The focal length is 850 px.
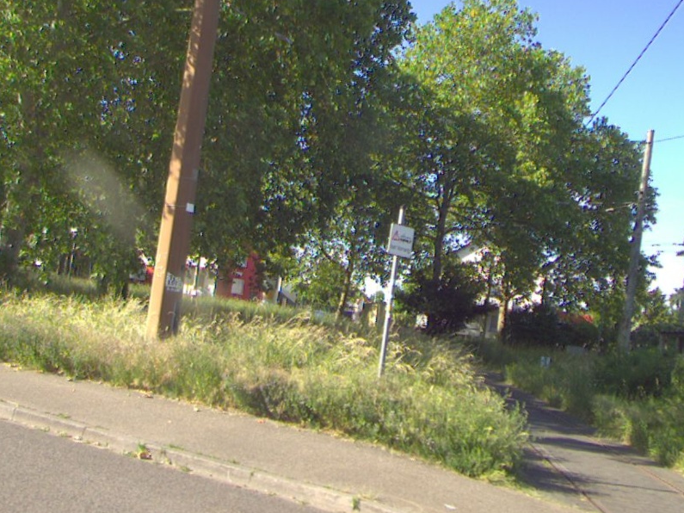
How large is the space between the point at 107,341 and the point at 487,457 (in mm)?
5657

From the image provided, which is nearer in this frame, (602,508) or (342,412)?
(602,508)

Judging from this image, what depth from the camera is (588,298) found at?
5269 centimetres

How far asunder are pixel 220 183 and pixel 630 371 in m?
9.30

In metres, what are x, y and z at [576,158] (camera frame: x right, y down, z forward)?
(11.61, -4.63, 43.27)

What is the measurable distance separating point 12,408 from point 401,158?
36.8m

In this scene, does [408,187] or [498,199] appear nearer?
[498,199]

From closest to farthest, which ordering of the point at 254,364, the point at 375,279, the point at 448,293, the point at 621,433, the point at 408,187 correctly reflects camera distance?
the point at 254,364
the point at 621,433
the point at 448,293
the point at 408,187
the point at 375,279

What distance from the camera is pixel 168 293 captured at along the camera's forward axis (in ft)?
41.3

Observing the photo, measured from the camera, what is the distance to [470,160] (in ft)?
139

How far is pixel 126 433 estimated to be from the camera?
8168mm

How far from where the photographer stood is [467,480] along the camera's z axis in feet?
27.5

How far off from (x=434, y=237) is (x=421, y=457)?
151 feet

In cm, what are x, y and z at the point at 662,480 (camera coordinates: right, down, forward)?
(415, 281, 1110)

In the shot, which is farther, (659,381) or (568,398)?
(568,398)

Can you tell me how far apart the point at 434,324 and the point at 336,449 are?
36.4 m

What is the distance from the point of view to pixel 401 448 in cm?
908

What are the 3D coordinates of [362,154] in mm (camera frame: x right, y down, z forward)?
(520, -2589, 22756)

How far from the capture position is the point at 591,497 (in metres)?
9.08

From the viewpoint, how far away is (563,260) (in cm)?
5068

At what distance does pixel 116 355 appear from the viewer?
11166 millimetres

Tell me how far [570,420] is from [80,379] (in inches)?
441

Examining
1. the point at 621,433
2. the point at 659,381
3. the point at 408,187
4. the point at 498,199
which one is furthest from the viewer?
the point at 408,187
